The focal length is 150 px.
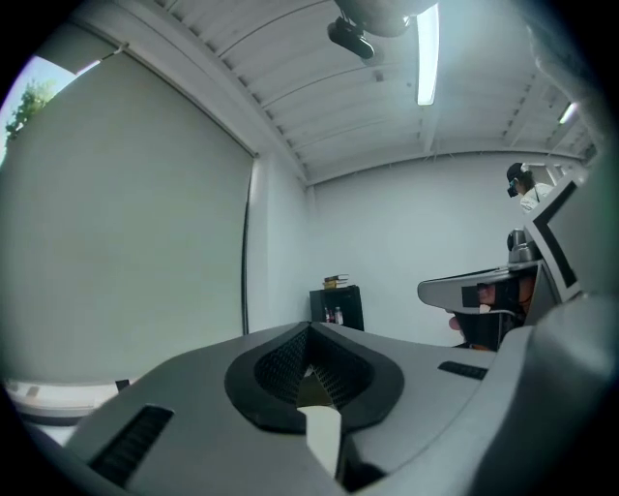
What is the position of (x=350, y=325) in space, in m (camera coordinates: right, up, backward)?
(0.443, -0.812, -1.385)

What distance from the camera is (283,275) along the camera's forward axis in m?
1.341

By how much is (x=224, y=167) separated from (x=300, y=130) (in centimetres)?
111.9

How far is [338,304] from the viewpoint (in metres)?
1.474

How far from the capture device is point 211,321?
2.679 ft

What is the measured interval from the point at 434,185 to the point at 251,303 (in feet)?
9.129

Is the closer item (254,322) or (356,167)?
(254,322)

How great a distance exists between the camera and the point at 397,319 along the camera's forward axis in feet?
5.100

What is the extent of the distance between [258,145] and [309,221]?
128.3cm

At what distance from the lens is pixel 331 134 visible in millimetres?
1656

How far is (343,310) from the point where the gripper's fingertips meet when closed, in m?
1.512

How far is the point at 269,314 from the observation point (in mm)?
1044

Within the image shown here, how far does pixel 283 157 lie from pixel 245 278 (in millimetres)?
1592

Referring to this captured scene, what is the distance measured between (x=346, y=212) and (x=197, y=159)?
1910 mm

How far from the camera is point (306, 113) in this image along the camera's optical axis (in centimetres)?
135.7

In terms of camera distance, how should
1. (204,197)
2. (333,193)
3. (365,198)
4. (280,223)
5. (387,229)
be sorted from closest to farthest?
(204,197), (280,223), (387,229), (365,198), (333,193)

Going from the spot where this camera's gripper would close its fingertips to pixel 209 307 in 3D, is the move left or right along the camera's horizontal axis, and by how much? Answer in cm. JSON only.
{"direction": "left", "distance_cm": 67.2}

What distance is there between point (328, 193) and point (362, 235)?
3.014 feet

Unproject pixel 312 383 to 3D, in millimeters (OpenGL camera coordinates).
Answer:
(35, -985, -839)

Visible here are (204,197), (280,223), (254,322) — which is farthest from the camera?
(280,223)

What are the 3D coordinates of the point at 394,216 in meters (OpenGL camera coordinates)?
(1.198, 0.442, -1.838)

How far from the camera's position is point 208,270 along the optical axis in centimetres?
89.0

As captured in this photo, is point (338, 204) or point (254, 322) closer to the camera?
point (254, 322)

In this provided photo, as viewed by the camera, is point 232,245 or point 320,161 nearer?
point 232,245

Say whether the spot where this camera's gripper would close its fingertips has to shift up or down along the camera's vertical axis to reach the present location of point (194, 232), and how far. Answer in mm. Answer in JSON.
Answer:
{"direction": "up", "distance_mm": 163}

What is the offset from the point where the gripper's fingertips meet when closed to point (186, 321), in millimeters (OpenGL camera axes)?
(-734, -382, -555)

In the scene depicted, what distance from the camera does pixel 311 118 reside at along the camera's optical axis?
142.5cm
